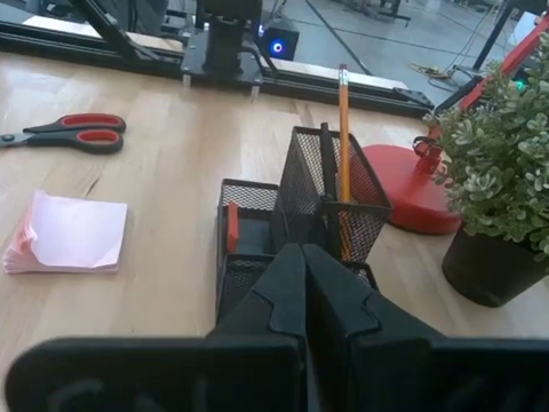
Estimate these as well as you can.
How far is pixel (x=209, y=239) from the tall cup near (x=303, y=189)? No need to be exact.
Answer:
0.10 m.
In this image, which is closer: the tall cup near (x=303, y=189) or pixel (x=98, y=120)?
Answer:
The tall cup near (x=303, y=189).
Give me the direct distance from pixel (x=178, y=299) to the upright orange pencil near (x=343, y=150). No need to be exact.
Answer:
0.17 m.
Distance between pixel (x=295, y=378) and pixel (x=344, y=362) please
No need to be exact.
Answer:
0.04 m.
Which one is more in the foreground, the upright orange pencil near (x=343, y=150) or pixel (x=418, y=112)?
Answer:
The upright orange pencil near (x=343, y=150).
At what distance from the camera does pixel (x=344, y=362) appear? No need to be exact.
Answer:
0.07 m.
So how far away from us is pixel (x=178, y=299) in this picture? No need to be exact.
Answer:
0.27 m.
Estimate how far from the lens pixel (x=524, y=244) is. No need to be exact.
Answer:
0.28 m.
